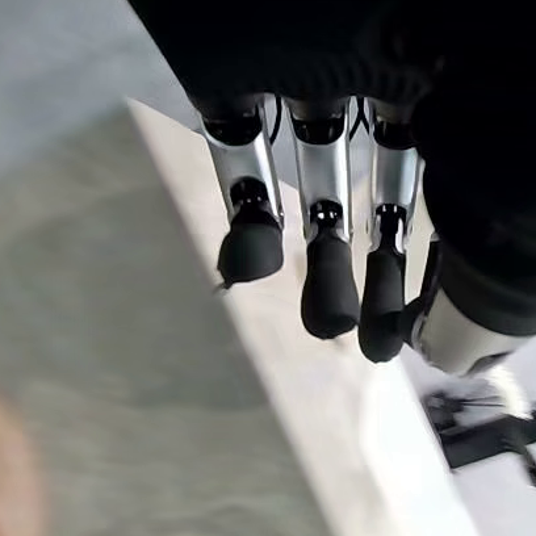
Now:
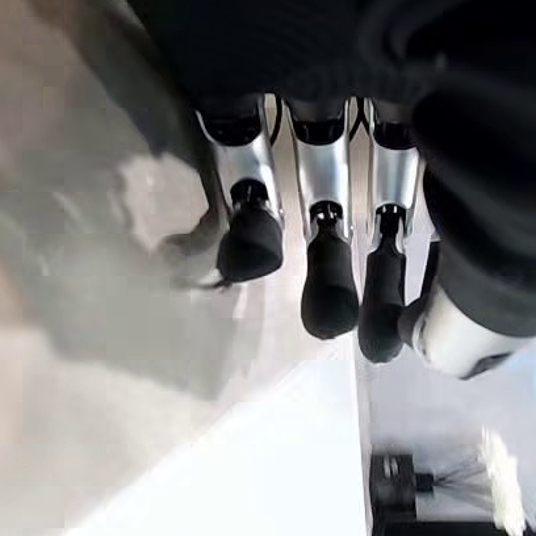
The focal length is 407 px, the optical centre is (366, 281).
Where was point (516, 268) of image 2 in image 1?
on the gripper
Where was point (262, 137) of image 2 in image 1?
on the gripper
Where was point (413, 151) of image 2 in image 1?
on the gripper
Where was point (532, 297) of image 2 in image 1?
on the gripper
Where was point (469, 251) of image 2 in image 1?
on the gripper
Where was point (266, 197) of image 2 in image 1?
on the gripper
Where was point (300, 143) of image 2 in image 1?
on the gripper
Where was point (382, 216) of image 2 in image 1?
on the gripper
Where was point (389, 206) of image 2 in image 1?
on the gripper
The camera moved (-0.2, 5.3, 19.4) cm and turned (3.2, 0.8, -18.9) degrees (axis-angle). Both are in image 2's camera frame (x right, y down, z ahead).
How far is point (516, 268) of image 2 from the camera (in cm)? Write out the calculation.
Match in image 1: it moves with the camera, so can't triangulate
Depth ≈ 6.7 cm
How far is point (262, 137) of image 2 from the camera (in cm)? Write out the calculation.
Match in image 1: it moves with the camera, so can't triangulate
Depth ≈ 11.2 cm
